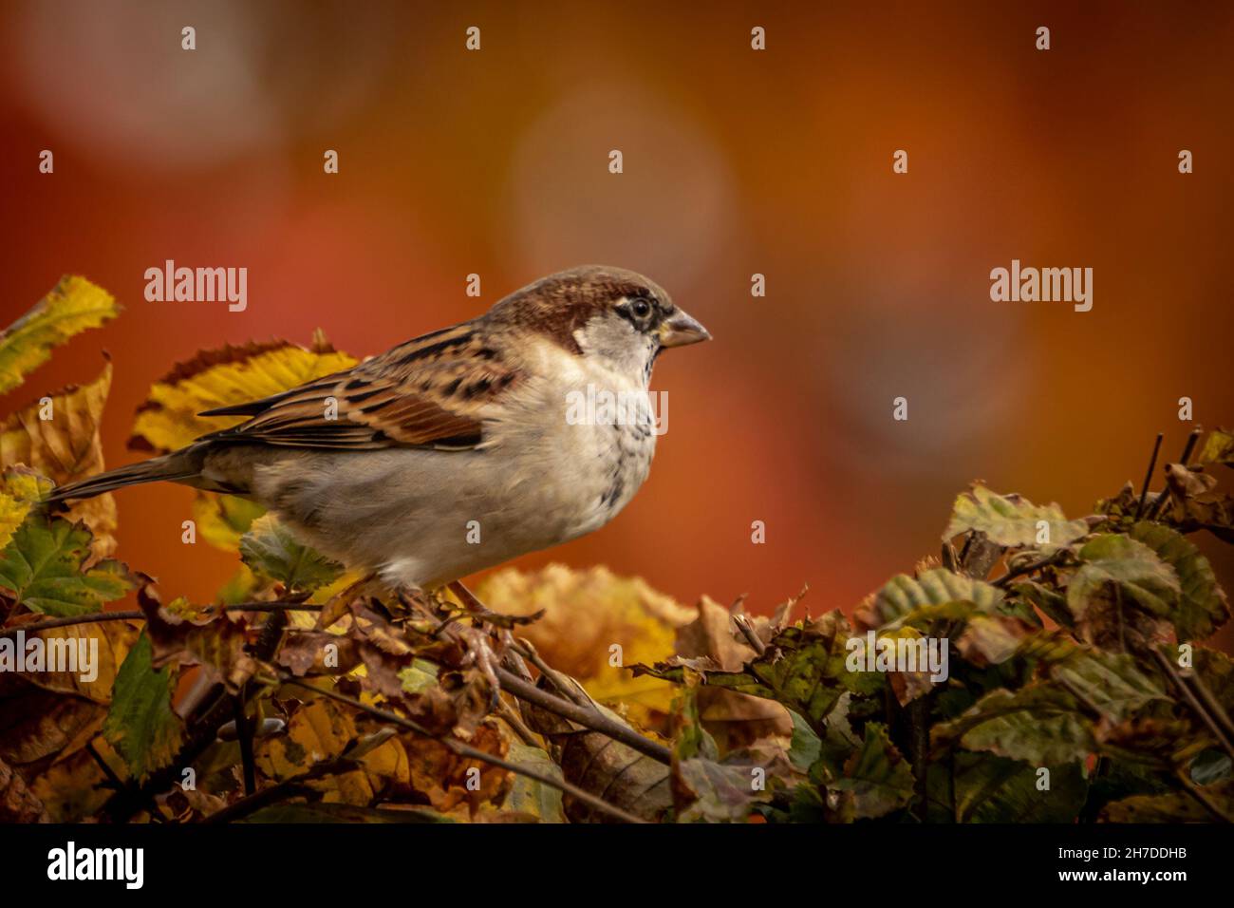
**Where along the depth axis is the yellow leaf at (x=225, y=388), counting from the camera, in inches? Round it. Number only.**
15

